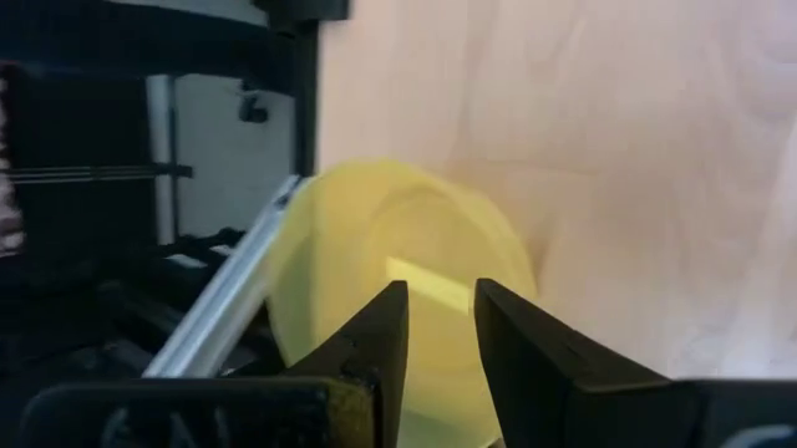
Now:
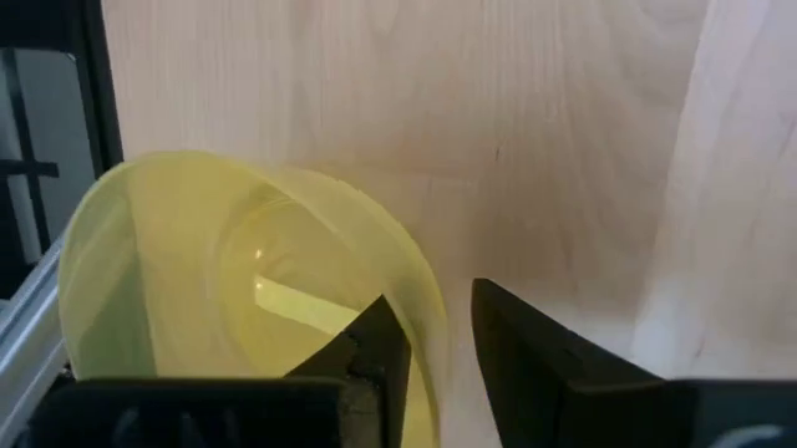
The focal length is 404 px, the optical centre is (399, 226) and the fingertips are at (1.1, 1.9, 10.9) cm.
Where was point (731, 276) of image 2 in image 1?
out of view
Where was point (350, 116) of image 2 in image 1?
[504, 122]
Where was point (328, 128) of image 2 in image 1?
[484, 131]
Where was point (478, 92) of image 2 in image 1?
[617, 101]
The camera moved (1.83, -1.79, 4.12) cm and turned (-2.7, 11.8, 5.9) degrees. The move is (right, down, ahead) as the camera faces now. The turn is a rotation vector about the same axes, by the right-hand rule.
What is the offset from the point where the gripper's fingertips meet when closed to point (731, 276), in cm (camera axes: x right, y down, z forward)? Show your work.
In image 1: out of view, so can't triangulate
Depth by eye ≈ 9.2 cm
Right of the camera = (x - centre x) × depth / focal length = (731 - 399) × 9.2 / 404 = 7.6 cm
Down from the camera = (y - centre y) × depth / focal length = (276 - 226) × 9.2 / 404 = 1.1 cm
From the fingertips = (right, down, depth) - fingertips = (7.6, 1.1, 9.2) - (1.1, 1.9, 10.9) = (6.5, -0.8, -1.7) cm
Between the fingers? no
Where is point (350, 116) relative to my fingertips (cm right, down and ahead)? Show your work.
In image 1: (504, 122)
Lens distortion: small
Corrected for the turn = (504, 122) rotated by (2.7, -11.8, -5.9) degrees = (408, 99)
Disparity in x = 408 - 350 = 58 px
Pixels from centre = 408 - 399 = 9 px
Depth = (focal length × move right - pixels from centre × move ahead) / disparity = (404 × 1.83 - 9 × 4.12) / 58 = (739.32 - 37.08) / 58 = 702.24 / 58 = 12.1 cm
Right of the camera = (x - centre x) × depth / focal length = (350 - 399) × 12.1 / 404 = -1.5 cm
Down from the camera = (y - centre y) × depth / focal length = (116 - 226) × 12.1 / 404 = -3.3 cm
From the fingertips = (right, down, depth) - fingertips = (-1.5, -3.3, 12.1) - (1.1, 1.9, 10.9) = (-2.6, -5.2, 1.2) cm
Between the fingers? no
